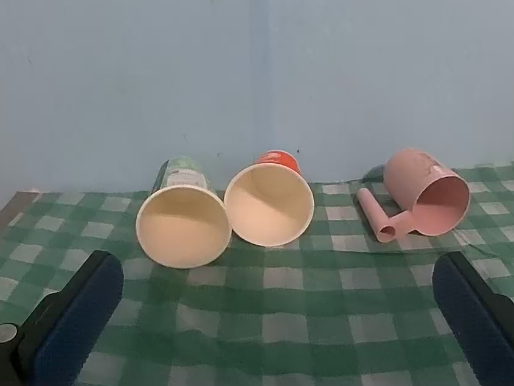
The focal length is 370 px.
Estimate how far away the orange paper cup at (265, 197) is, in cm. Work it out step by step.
Real size ≈ 9.0 cm
Edges: (250, 165), (288, 242)
Size in pixels = √((288 − 250)² + (242 − 165)²) = 86 px
Distance from the camera = focal length × real size / size in pixels = 370 × 9.0 / 86 = 38.7 cm
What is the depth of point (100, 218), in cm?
41.0
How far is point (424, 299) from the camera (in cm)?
29.1
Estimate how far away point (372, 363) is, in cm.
23.2
